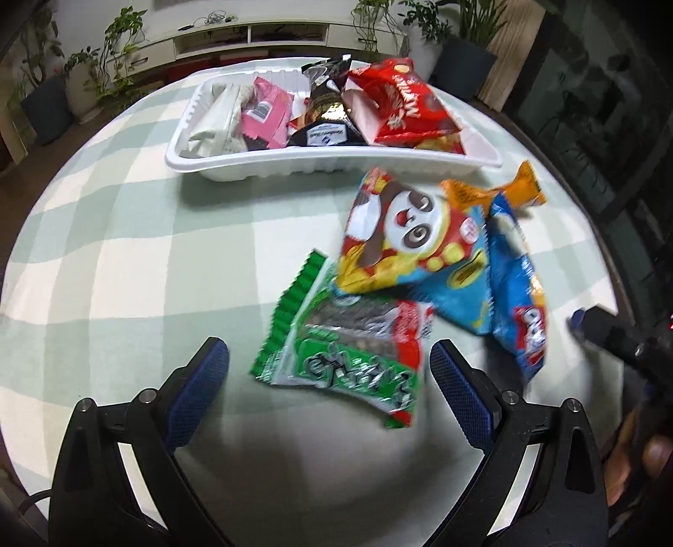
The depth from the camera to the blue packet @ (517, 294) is 4.5 inches.
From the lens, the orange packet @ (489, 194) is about 6.1 inches away.
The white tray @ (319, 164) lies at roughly 6.5 inches from the camera.
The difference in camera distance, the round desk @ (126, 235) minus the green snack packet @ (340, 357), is 1.0 inches.
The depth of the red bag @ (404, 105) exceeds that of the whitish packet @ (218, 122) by 1.2 inches.
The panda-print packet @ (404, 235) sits 4.7 inches from the camera.
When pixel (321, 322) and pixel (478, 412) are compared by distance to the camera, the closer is pixel (478, 412).
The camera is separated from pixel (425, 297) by 5.0 inches.
